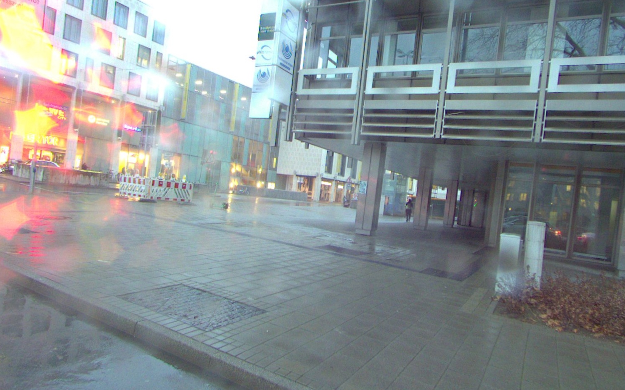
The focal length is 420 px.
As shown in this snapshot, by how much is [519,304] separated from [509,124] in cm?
728

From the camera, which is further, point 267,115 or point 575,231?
point 267,115

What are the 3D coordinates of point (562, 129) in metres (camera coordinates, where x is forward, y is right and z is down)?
(10.24, 6.21, -1.55)

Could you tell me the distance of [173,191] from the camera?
65.7 feet

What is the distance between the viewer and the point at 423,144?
1309 cm

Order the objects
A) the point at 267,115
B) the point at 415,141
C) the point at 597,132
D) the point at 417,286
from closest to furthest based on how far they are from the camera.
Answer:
the point at 417,286 → the point at 597,132 → the point at 415,141 → the point at 267,115

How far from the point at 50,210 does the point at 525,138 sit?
13.1 m

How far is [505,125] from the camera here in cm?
1181

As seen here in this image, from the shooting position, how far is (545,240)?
23.5 ft

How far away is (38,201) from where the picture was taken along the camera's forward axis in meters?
14.1

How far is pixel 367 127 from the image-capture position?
13846 millimetres

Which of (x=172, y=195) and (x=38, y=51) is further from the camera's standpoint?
(x=172, y=195)

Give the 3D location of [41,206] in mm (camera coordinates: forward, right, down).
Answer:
(12635, -8207, 346)

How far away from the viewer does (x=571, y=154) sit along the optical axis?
1169 cm

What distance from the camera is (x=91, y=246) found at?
747cm

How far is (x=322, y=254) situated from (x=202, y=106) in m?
58.8

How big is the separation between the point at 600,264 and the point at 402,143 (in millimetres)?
7231

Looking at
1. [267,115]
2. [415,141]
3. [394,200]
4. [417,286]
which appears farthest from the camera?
[394,200]

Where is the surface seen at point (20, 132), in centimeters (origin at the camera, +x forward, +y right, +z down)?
(4087, -2850, -588)

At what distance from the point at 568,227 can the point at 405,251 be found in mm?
6378

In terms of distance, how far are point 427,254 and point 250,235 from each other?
188 inches

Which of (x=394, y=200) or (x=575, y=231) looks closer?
(x=575, y=231)

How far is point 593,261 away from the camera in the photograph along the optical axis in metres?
13.3
